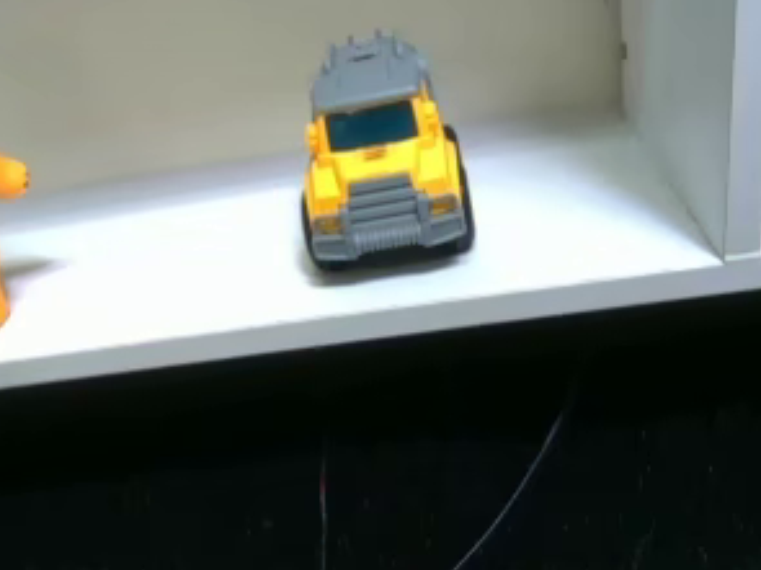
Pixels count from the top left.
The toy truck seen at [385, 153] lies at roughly 30.9 cm from the camera.
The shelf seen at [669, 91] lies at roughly 32.9 cm from the camera.
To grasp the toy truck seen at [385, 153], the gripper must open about 5.5 cm.
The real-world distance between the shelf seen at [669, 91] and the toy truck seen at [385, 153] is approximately 11.8 cm.
